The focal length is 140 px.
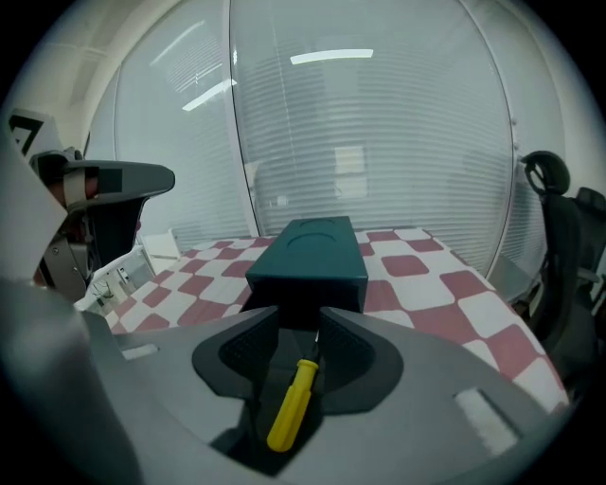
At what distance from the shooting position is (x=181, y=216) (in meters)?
0.515

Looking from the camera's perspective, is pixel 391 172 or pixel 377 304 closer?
pixel 377 304

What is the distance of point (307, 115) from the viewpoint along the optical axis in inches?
12.36

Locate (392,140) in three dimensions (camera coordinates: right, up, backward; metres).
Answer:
(0.240, 0.267, -0.303)

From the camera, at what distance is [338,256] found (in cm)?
18.0

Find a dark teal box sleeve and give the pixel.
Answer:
[312, 251]

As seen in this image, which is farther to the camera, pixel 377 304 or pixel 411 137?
pixel 411 137

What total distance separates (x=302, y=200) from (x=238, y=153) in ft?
0.810

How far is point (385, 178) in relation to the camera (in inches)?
13.79

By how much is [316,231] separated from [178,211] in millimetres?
631

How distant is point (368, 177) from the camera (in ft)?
1.178

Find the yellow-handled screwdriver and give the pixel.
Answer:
(292,403)

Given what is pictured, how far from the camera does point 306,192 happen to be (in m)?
0.407

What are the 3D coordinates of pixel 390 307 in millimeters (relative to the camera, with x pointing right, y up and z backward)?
(115, -89, -161)

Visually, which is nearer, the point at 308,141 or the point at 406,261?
the point at 406,261

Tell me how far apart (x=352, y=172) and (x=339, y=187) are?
5.4cm

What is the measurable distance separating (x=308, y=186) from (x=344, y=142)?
0.156 meters

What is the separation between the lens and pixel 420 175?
324mm

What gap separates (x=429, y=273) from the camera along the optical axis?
0.649 feet
